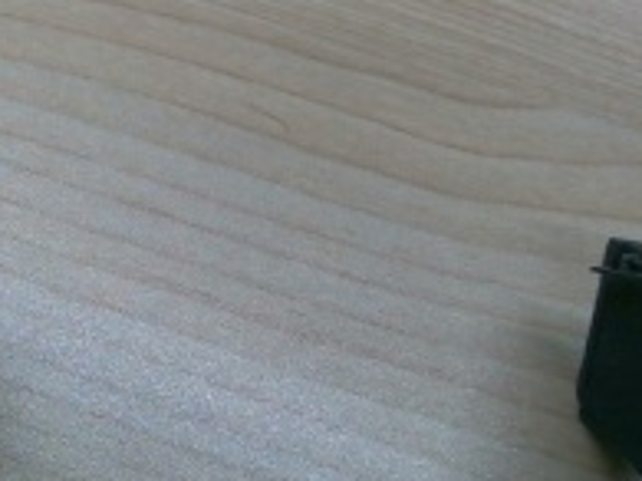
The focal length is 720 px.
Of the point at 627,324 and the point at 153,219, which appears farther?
the point at 153,219

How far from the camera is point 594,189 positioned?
121 mm

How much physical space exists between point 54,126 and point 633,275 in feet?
0.27

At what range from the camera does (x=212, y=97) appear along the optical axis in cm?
11.8

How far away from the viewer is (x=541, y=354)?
0.11 meters

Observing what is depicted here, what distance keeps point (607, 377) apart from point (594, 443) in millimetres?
21

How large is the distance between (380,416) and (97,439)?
38 mm

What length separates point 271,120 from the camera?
118mm

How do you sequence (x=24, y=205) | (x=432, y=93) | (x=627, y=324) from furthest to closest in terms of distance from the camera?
(x=432, y=93) → (x=24, y=205) → (x=627, y=324)

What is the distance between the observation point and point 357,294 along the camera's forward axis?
107 millimetres

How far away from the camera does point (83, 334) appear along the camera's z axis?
0.10m

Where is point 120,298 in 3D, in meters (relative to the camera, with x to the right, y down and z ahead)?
(-0.029, 0.008, 0.101)

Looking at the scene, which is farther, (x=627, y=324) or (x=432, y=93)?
(x=432, y=93)

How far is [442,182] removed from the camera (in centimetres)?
11.8

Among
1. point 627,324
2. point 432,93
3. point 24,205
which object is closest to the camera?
point 627,324

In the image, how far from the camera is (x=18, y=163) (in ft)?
0.35

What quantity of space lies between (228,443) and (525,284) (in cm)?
4.9

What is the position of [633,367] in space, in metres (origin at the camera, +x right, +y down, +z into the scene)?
(0.033, 0.013, 0.084)

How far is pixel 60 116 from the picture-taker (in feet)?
0.37

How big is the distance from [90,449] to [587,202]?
8.3cm

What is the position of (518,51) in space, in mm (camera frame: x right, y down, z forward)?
(33, -33, 132)

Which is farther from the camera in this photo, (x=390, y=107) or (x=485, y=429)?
(x=390, y=107)
